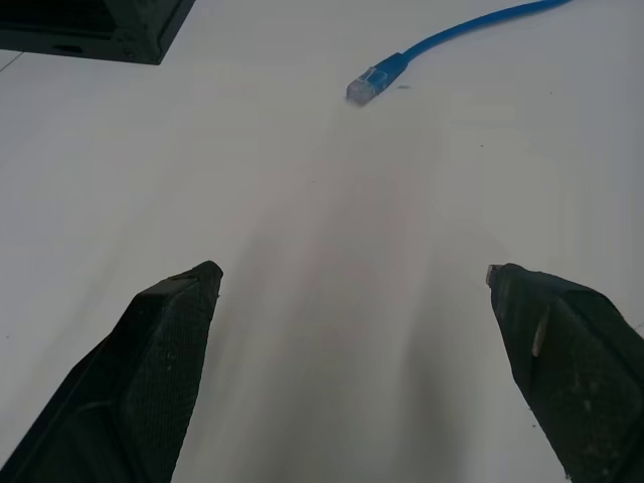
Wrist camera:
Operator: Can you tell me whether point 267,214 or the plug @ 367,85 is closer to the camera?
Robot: Point 267,214.
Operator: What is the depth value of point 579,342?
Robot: 7 cm.
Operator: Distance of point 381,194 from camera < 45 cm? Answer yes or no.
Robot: Yes.
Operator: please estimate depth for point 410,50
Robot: 22 cm.
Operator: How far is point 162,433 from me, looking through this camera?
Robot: 7 cm.
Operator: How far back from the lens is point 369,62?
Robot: 22 cm.
